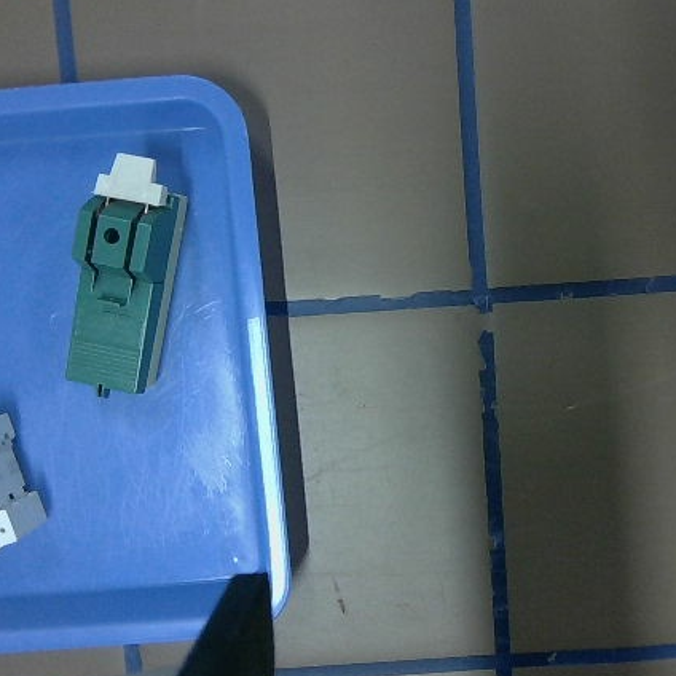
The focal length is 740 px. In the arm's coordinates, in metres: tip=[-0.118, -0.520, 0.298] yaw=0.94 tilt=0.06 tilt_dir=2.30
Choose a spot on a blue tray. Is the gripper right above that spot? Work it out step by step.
Blue tray: pixel (158, 483)
Going straight down, the gripper lands at: (451, 387)
Gap right in the picture ≈ -0.186 m
Gap up in the picture ≈ -0.056 m
Picture right, in the arm's axes = (cos(yaw), sin(yaw)) = (cos(0.94), sin(0.94)) = (0.590, 0.808)
Picture up, in the arm's axes = (-sin(yaw), cos(yaw)) = (-0.808, 0.590)
Move = gap right × picture right + gap up × picture up = -0.186 × (0.590, 0.808) + (-0.056) × (-0.808, 0.590) = (-0.064, -0.183) m
Target = tip + move = (-0.118, -0.520) + (-0.064, -0.183) = (-0.182, -0.703) m
Distance to move = √((-0.064)² + (-0.183)²) = 0.194 m
Lined up (within 0.02 m)? 0.194 ≥ 0.02, so no
